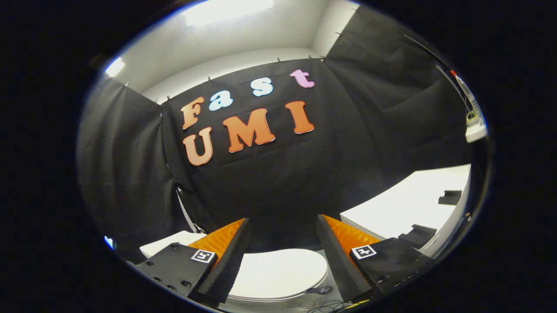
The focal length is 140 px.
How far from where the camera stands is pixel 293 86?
3.597 ft

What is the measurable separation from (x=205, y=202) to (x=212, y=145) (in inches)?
23.78

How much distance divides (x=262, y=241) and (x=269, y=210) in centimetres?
40.0

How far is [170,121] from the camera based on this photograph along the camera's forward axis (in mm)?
1115

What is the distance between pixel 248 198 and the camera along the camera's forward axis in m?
1.086

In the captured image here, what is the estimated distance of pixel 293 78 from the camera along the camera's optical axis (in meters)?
1.104

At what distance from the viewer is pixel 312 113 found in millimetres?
1073

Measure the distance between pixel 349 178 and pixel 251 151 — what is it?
816mm

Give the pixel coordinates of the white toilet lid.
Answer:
(278, 271)

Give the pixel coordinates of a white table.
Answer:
[409,204]

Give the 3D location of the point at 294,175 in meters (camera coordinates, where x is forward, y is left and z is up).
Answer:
(1.062, -0.094, -0.116)

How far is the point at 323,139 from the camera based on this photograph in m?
1.063

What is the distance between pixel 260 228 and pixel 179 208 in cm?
80.6

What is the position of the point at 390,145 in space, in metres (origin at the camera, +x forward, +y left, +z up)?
(0.894, -0.870, 0.152)

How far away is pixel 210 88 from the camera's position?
3.738ft

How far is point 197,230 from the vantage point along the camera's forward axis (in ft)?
3.595
